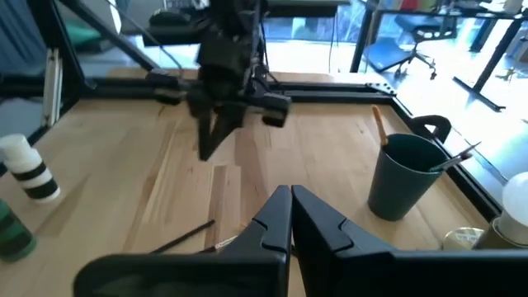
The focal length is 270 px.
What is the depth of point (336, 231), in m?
0.066
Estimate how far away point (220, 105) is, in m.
0.333
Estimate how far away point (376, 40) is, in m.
3.334
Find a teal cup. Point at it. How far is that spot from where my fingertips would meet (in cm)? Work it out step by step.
Where the fingertips would meet: at (295, 193), depth ~ 10.9 cm
Teal cup: at (404, 178), depth ~ 31.9 cm
Forward = object depth - fingertip depth = 31.9 - 10.9 = 21.0 cm
Right of the fingertips ~ 15.1 cm
Down from the fingertips ~ 1.8 cm
Total distance = sqrt(forward**2 + right**2 + down**2) = sqrt(21.0**2 + 15.1**2 + 1.8**2) = 25.9 cm
